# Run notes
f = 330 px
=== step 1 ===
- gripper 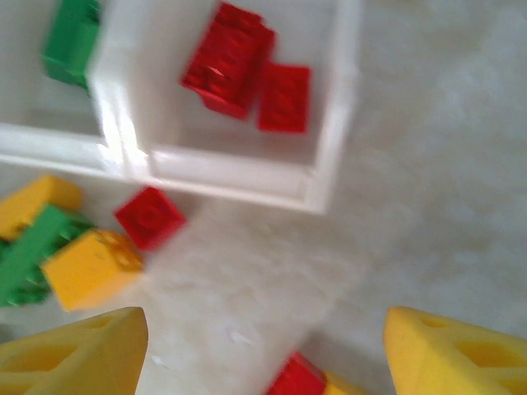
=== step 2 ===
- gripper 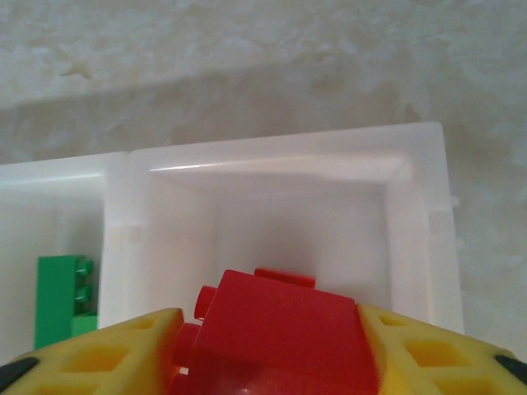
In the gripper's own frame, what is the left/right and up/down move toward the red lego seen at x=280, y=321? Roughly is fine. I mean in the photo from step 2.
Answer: Right by 0 centimetres / up by 1 centimetre.
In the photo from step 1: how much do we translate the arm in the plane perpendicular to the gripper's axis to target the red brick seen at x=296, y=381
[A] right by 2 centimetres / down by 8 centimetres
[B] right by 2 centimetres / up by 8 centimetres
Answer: [A]
